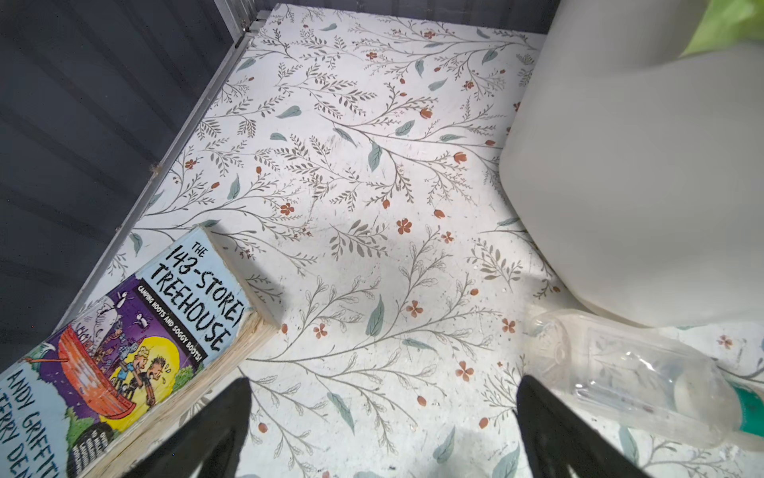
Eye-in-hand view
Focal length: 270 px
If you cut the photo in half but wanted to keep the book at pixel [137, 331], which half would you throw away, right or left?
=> right
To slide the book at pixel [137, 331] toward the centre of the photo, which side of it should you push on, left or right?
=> left
